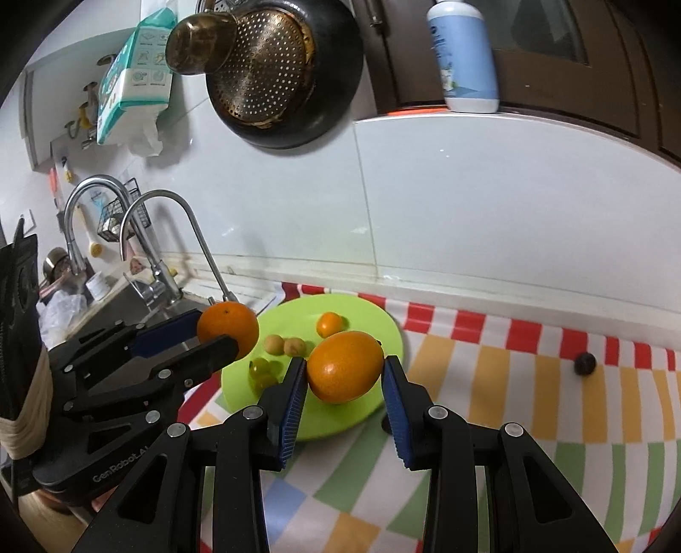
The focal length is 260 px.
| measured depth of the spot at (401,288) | 33.0 cm |
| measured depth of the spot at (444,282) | 31.0 cm |
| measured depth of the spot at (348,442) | 21.8 cm |
